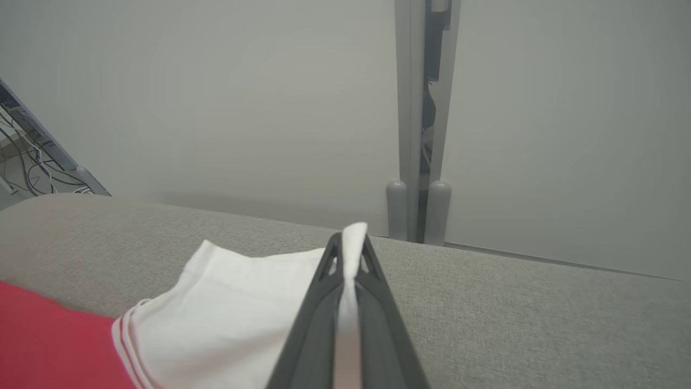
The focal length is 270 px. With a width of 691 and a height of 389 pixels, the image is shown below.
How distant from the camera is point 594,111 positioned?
0.31 m

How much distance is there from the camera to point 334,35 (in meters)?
0.34

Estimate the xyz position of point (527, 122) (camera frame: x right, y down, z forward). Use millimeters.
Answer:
(236, -120, 339)

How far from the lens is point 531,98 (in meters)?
0.32

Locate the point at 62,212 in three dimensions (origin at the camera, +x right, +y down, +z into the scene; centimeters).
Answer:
(-46.7, -0.6, 42.1)

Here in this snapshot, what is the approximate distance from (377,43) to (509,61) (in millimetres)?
158

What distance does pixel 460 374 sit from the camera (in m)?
0.15

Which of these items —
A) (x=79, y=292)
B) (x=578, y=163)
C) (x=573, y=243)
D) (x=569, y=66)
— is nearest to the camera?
(x=79, y=292)

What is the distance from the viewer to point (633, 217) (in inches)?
14.69

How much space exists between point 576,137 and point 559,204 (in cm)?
11.4

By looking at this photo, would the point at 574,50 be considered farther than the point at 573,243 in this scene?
No

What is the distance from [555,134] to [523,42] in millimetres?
127

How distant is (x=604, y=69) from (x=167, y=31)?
58.0cm

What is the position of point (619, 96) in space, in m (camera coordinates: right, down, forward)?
(0.314, -0.136, 0.289)

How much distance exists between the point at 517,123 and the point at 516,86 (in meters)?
0.05

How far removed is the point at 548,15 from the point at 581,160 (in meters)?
0.19

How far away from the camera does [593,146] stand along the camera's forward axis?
1.092 ft

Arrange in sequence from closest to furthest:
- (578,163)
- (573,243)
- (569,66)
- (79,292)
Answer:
(79,292) < (569,66) < (578,163) < (573,243)

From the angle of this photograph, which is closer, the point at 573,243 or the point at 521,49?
the point at 521,49

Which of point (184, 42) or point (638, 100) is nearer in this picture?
point (638, 100)

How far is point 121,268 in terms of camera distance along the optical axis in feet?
0.89

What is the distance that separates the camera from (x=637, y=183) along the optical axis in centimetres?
34.2

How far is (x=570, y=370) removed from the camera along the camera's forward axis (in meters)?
0.15
